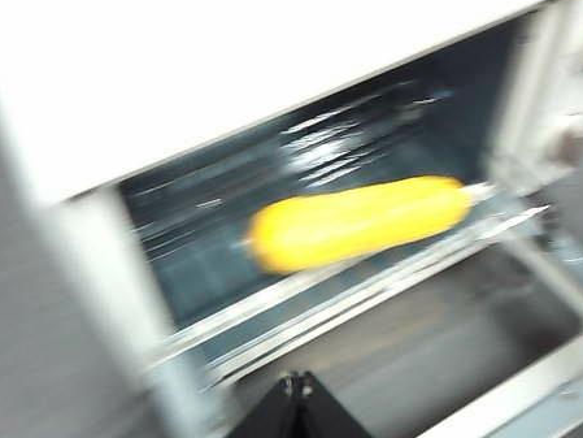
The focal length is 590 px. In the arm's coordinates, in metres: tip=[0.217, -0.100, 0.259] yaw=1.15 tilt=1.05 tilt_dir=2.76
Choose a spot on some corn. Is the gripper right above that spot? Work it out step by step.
Corn: at (360, 221)
Spot straight below the gripper: below the image
Error right in the image ≈ 0.026 m
Error up in the image ≈ 0.189 m
Image right, in the arm's axes = (cos(yaw), sin(yaw)) = (cos(1.15), sin(1.15)) = (0.408, 0.913)
Image up, in the arm's axes = (-sin(yaw), cos(yaw)) = (-0.913, 0.408)
Move = error right × image right + error up × image up = 0.026 × (0.408, 0.913) + 0.189 × (-0.913, 0.408) = (-0.162, 0.101) m
New position = tip + move = (0.217, -0.100) + (-0.162, 0.101) = (0.055, 0.001) m
Distance to move = √((-0.162)² + 0.101²) = 0.191 m
Lined up (within 0.02 m)? 0.191 ≥ 0.02, so no
